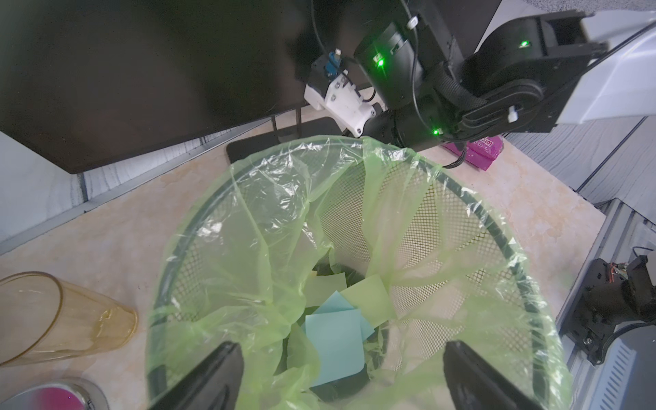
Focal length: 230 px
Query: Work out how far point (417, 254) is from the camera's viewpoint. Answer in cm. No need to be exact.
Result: 23 cm
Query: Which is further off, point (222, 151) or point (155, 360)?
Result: Point (222, 151)
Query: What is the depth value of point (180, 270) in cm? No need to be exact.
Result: 14 cm
